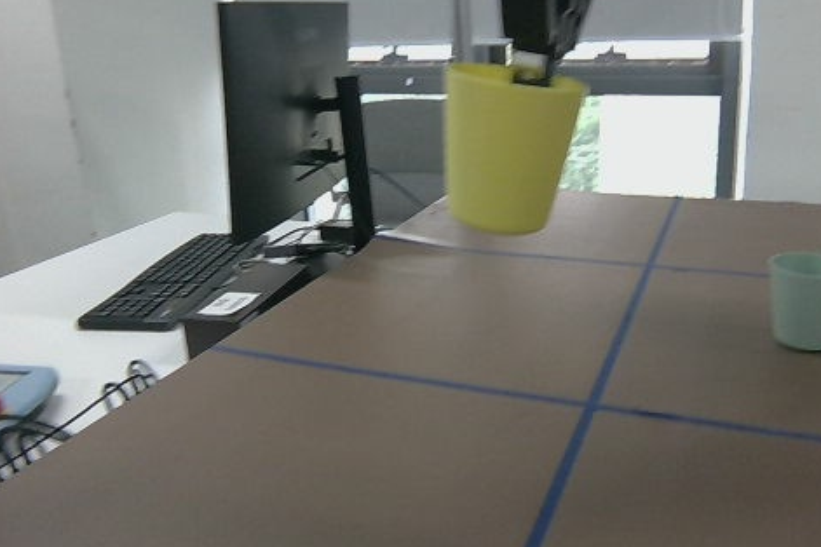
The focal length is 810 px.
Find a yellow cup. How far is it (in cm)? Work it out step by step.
Position in the image: (509, 133)
Opposite edges: (489, 231), (516, 84)
Apparent size = sqrt((516 - 489)**2 + (231 - 84)**2) = 149 px
True size ~ 8.4 cm
Depth = focal length * true size / apparent size = 810 * 8.4 / 149 = 45.7 cm
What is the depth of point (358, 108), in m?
1.269
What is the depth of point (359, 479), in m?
0.607
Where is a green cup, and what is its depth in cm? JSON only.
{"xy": [811, 283], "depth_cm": 76.8}
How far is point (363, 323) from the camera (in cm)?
89.2
